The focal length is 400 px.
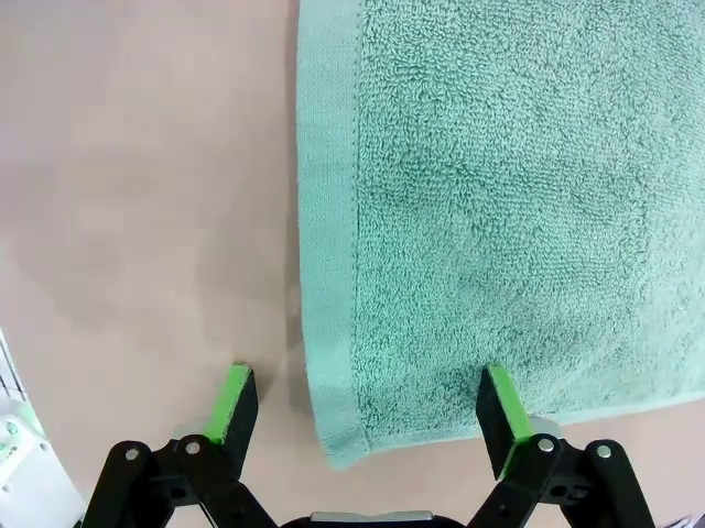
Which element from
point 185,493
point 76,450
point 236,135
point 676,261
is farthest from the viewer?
point 76,450

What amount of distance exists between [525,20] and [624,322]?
0.124 meters

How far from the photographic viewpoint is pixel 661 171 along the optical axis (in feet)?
0.381

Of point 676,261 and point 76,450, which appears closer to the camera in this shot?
point 676,261

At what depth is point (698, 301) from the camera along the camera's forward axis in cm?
13.9

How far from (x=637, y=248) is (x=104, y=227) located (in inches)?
7.72

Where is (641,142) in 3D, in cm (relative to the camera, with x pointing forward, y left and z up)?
(11.2, -10.4, 4.7)

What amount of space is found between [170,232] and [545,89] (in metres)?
0.129

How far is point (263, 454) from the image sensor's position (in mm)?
159

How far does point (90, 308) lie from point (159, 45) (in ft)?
0.322

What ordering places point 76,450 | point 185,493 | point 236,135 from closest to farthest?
point 185,493 → point 236,135 → point 76,450

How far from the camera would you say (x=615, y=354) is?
0.147 meters

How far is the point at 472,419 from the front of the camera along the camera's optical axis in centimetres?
15.3

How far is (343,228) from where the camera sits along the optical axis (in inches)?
4.77

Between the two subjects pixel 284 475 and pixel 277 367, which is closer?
pixel 277 367

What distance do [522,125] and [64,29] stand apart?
0.157 metres

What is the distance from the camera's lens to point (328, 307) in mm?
131

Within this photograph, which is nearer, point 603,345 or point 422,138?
point 422,138

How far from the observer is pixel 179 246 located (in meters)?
0.122

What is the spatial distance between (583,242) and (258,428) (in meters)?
0.145

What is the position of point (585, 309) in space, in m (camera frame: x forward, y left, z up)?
(0.137, -0.089, -0.014)

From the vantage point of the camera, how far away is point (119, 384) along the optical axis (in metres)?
0.143

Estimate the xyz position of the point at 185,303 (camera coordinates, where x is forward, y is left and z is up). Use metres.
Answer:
(0.130, 0.058, -0.010)
